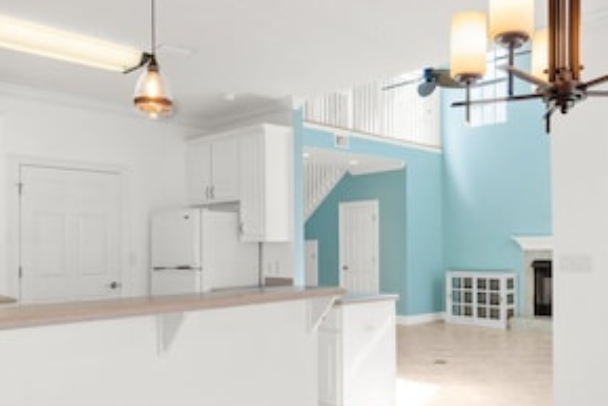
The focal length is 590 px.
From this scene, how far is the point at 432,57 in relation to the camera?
4232 mm

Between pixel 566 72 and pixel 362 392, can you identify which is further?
pixel 362 392

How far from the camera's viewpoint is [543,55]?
2.14 meters

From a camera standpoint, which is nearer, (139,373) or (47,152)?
(139,373)

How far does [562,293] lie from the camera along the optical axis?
3.62 meters

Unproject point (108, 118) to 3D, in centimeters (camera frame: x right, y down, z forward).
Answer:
(-179, -76, 574)

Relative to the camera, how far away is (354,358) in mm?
4320

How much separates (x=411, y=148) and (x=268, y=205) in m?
4.51

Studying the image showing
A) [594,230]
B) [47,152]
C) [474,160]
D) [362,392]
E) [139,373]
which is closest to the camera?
[139,373]

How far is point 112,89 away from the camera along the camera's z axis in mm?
5266

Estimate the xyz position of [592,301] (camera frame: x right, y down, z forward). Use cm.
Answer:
(177, 61, 345)

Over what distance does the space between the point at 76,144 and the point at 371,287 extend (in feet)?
18.1

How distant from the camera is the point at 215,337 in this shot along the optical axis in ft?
8.85

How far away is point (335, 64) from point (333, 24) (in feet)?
2.60

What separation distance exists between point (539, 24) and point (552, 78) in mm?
2148

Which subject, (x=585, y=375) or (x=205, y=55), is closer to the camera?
(x=585, y=375)

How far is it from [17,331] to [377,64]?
314cm

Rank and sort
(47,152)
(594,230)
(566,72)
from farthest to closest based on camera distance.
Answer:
1. (47,152)
2. (594,230)
3. (566,72)

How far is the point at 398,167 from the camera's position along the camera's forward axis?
9277 millimetres

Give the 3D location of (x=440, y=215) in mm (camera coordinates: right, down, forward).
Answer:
(2320, 231, 9735)

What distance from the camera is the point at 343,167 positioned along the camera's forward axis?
9608 millimetres

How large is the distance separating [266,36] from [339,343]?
7.19ft

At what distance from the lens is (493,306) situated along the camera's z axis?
28.7ft
